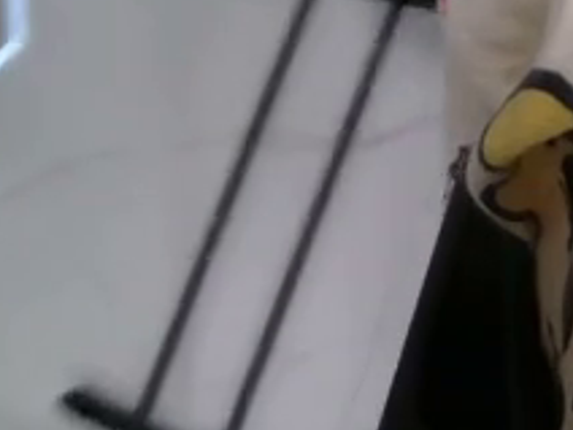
From the viewpoint of this photo, the spot at [395, 112] is 1.22 m away.
As far as I can tell, the spot at [60, 114] is 1.50 m from the camera.
Going straight from the spot at [266, 171] to the spot at [409, 139] covers 0.22 m.
The estimated distance from the spot at [193, 290] to the spot at [60, 114] is 0.40 m.
The distance from the spot at [290, 339] to the spot at [395, 112] is 0.35 m.
The camera is separated from the spot at [290, 339] by 1.23 m.
The distance from the camera to the spot at [193, 290] is 1.32 m.
The camera sees the spot at [409, 139] at a depth of 1.21 m.
